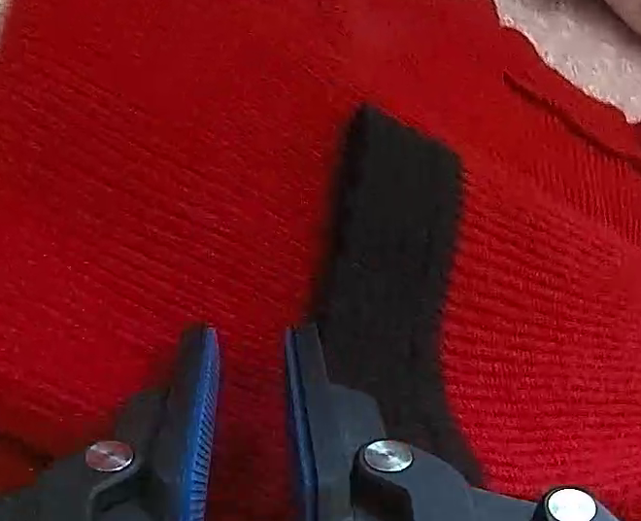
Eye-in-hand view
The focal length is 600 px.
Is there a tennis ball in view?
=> No, there isn't one.
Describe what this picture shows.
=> A gripper with two dark, blue-lined jaws is held open over a red knit garment that has a black strip of fabric on it, with a pale textured surface in the top right corner.
Say which is nearer to the lens: the red knit sweater near [157, 168] or the spot at pixel [450, 296]. Return JSON.
=> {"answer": "red knit sweater near [157, 168]"}
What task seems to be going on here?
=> The gripper seems to be about to grasp or handle a knitted garment, perhaps to fold or move it.
